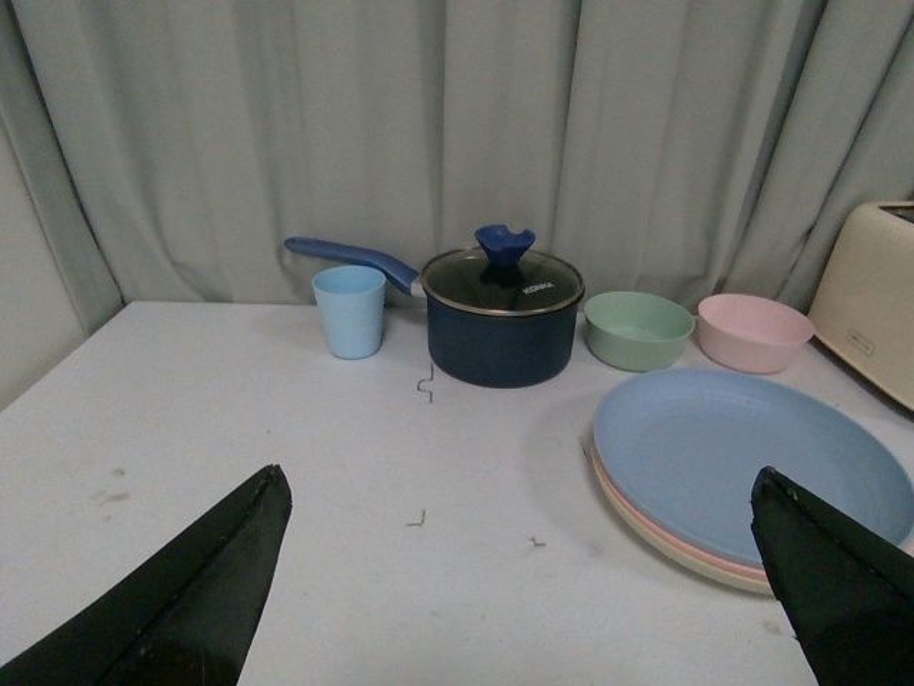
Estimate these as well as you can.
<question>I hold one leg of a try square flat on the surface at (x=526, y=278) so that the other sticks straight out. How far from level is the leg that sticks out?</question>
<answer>86°</answer>
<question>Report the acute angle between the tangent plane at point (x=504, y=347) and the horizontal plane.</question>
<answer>83°</answer>
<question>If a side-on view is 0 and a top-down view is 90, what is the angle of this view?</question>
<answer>30°</answer>
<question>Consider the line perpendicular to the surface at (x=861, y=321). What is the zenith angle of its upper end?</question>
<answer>88°</answer>
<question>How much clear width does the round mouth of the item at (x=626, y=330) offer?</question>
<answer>110 mm</answer>
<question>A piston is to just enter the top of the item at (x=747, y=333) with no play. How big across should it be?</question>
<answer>108 mm</answer>
